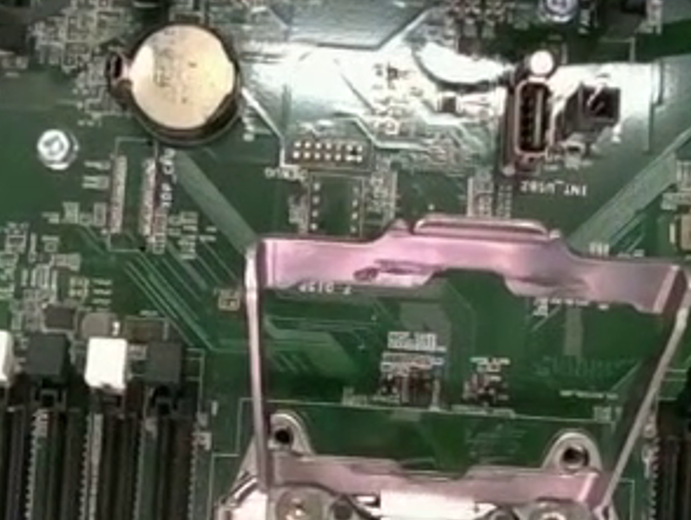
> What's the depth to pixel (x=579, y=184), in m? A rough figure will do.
Somewhere near 0.18 m.
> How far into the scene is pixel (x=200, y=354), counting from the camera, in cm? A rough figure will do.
18 cm.
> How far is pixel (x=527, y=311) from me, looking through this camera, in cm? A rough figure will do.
18 cm.
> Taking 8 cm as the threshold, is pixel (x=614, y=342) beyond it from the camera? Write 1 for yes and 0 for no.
1
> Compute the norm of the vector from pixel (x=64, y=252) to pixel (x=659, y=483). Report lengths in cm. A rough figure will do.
Close to 12 cm.
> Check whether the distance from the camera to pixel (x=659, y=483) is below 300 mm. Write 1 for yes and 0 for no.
1
